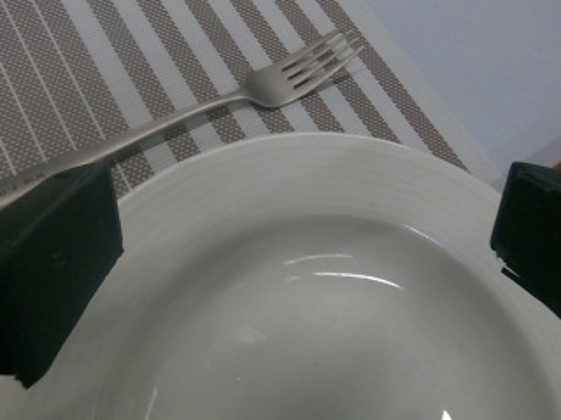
Of the surface at (x=213, y=128) and the surface at (x=374, y=242), the shallower in depth is the surface at (x=374, y=242).
Comparing how far the surface at (x=349, y=203) and the surface at (x=134, y=203) are from the camera, the farther is the surface at (x=349, y=203).
From the surface at (x=123, y=391) to the surface at (x=213, y=128) it is 11 centimeters.
Of the surface at (x=123, y=391) and the surface at (x=330, y=270), the one nearer the lens is the surface at (x=123, y=391).
Relative to the camera, the surface at (x=142, y=126) sits at a depth of 17 centimeters.
distance from the surface at (x=374, y=242) to the surface at (x=134, y=203) is roughly 9 centimeters
